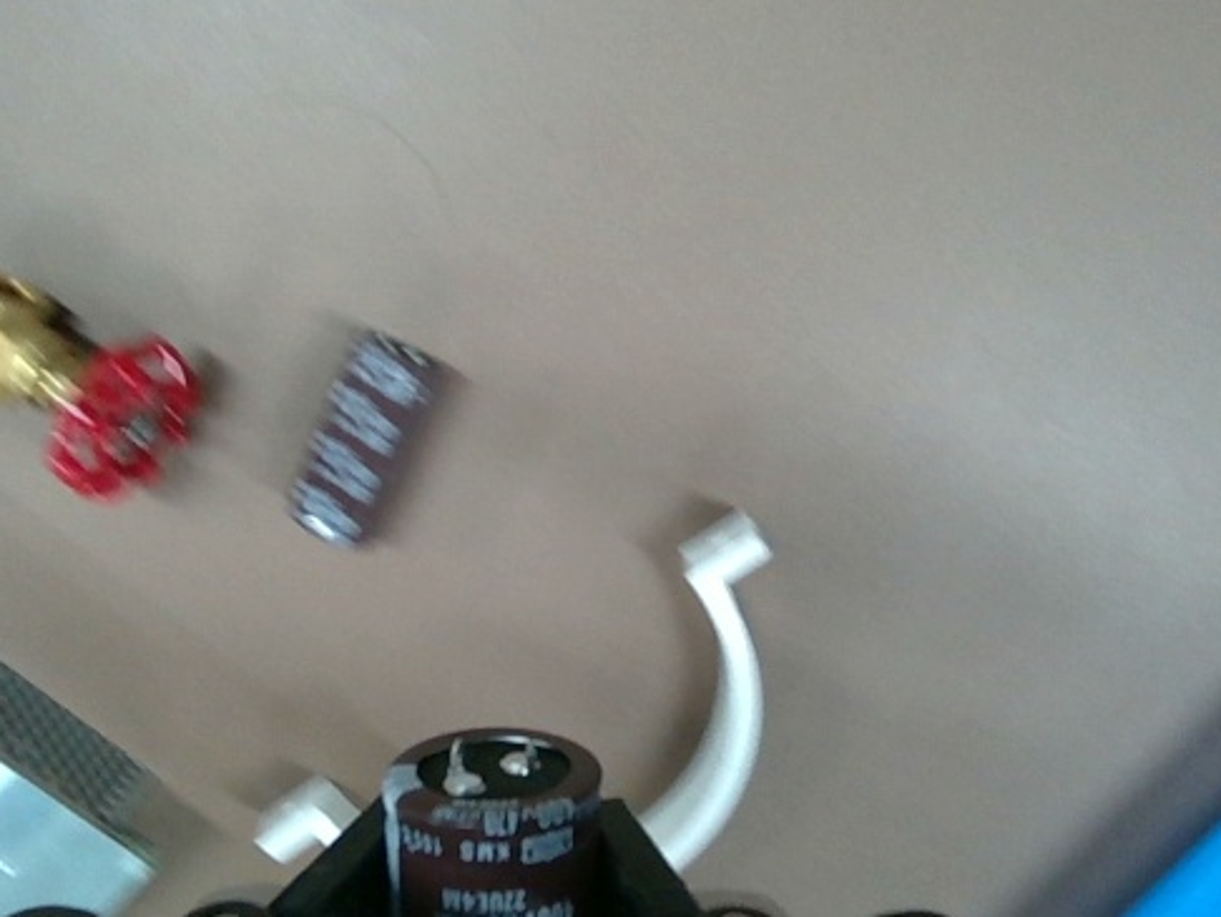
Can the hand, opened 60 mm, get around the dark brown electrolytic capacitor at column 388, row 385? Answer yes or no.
Yes.
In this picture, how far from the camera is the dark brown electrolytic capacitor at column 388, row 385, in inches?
I'd say 11.1 in.
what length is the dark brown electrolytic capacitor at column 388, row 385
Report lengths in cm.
Roughly 6.4 cm at its longest.
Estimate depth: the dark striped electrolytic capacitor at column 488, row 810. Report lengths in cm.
12.1 cm from the camera.
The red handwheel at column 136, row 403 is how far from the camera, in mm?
About 274 mm from the camera.
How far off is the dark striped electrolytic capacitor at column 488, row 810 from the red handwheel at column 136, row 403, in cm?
Just about 20.0 cm.
